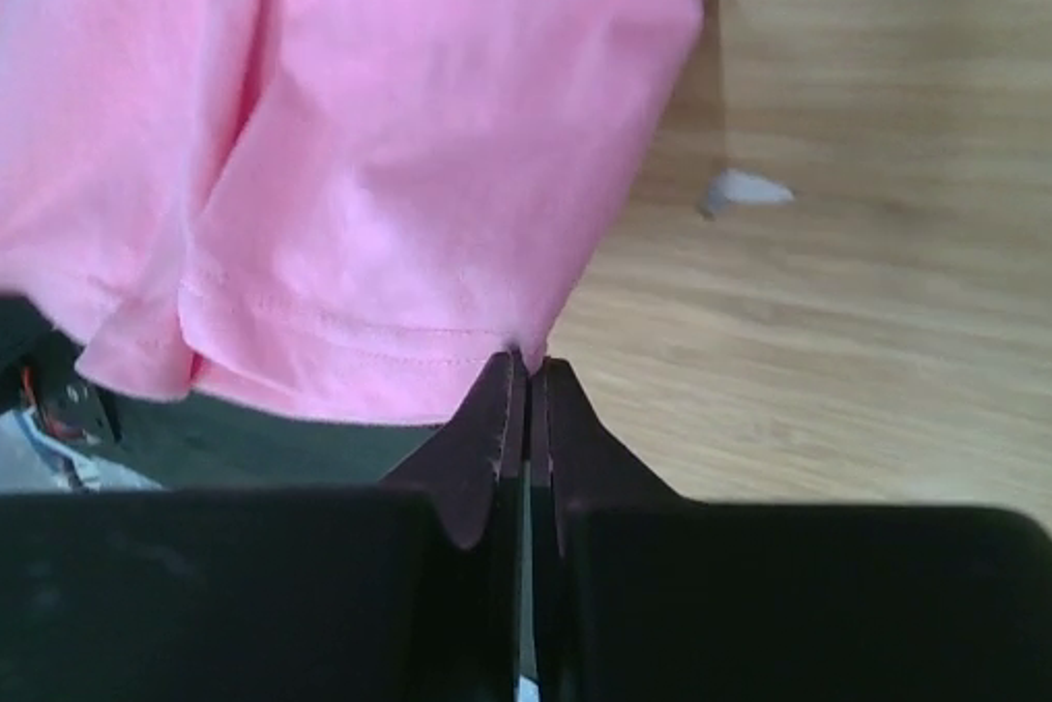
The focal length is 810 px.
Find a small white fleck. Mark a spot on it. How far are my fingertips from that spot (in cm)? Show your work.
Where the fingertips would meet: at (530, 377), depth ≈ 14.9 cm
Small white fleck: at (738, 191), depth ≈ 17.9 cm
Forward = object depth - fingertip depth = 17.9 - 14.9 = 3.0 cm
Right of the fingertips ≈ 4.5 cm
Down from the fingertips ≈ -3.7 cm
Total distance = √(forward² + right² + down²) = √(3.0² + 4.5² + (-3.7)²) = 6.6 cm
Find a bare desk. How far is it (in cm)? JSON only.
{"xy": [959, 94], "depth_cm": 14.7}
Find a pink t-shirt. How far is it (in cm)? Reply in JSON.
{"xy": [398, 52], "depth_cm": 20.1}
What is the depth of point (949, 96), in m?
0.15
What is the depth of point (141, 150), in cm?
23.6
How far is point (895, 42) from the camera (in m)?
0.15
